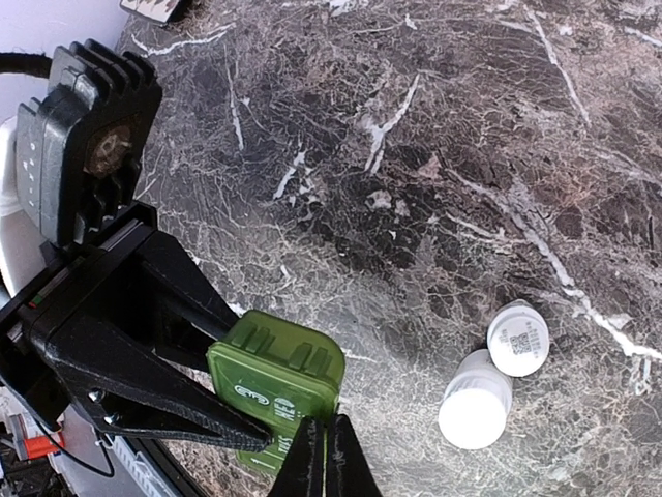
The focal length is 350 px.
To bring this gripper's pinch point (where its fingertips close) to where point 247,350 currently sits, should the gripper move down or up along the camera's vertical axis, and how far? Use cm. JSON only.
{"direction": "up", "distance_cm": 2.3}

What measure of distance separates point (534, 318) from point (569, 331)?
5.5 cm

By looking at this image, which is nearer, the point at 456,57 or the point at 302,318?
the point at 456,57

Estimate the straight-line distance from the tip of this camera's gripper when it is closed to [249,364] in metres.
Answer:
0.028

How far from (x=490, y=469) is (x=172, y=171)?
0.352 metres

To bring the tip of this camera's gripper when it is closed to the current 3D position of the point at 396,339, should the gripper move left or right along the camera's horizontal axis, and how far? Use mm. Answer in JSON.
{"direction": "right", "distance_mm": 44}

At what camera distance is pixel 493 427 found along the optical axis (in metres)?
0.120

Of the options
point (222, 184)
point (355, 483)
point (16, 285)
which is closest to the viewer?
point (355, 483)

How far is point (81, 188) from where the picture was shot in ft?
0.249

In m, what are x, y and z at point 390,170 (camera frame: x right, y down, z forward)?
(0.041, -0.047, 0.207)

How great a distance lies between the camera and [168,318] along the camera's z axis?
139 mm

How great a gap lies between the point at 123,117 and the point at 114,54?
0.054 feet

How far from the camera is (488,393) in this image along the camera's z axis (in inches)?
4.85

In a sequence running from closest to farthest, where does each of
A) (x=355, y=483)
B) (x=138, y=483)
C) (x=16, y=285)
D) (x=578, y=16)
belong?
(x=355, y=483)
(x=16, y=285)
(x=578, y=16)
(x=138, y=483)

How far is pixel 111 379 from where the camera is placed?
92mm

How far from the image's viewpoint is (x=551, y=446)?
0.496 ft

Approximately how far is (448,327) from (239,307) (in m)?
0.155

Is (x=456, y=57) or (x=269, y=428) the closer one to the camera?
(x=269, y=428)

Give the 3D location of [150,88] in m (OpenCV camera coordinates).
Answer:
(-0.043, -0.040, 0.076)

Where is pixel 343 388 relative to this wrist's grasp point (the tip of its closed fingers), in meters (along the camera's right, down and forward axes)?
(0.014, 0.039, 0.126)

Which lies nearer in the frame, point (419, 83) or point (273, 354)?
point (273, 354)

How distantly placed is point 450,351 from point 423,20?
0.683 ft

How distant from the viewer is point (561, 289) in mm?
156

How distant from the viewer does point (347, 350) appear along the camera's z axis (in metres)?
0.219

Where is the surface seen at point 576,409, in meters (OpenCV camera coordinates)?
(0.141, 0.088, 0.146)

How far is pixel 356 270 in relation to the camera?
0.712 feet

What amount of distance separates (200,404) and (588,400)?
0.192 metres
